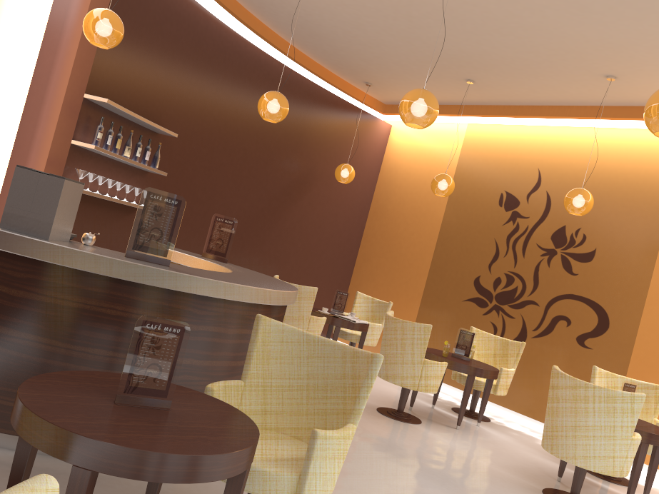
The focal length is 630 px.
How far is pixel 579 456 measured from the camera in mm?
4754

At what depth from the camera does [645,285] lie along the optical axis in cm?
724

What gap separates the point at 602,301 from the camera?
7.55 m

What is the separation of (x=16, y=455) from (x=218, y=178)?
6.05m

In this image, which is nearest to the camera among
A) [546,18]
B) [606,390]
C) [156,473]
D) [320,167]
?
[156,473]

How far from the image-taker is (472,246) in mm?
9000

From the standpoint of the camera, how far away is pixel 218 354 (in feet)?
12.5

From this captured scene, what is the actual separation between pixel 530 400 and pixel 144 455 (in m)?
6.88

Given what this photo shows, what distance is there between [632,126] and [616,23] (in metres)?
2.53

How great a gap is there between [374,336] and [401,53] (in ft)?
12.3

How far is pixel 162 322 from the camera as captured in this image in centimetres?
236

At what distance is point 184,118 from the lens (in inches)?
294

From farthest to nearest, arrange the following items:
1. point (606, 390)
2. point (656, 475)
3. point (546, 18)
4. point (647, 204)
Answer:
point (647, 204), point (656, 475), point (546, 18), point (606, 390)

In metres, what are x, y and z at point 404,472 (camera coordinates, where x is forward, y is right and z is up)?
(4.65, 0.55, -1.67)

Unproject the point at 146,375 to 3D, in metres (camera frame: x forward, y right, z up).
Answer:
(2.35, -0.68, -0.48)

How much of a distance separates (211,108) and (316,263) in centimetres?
316

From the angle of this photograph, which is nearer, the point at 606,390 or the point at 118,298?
the point at 118,298

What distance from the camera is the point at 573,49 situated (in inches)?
246

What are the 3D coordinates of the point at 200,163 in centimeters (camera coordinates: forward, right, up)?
(786, -160, 103)

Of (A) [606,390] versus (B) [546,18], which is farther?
(B) [546,18]

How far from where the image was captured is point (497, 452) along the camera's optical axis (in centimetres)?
603

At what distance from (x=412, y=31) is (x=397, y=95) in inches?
103

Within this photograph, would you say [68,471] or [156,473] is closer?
[156,473]
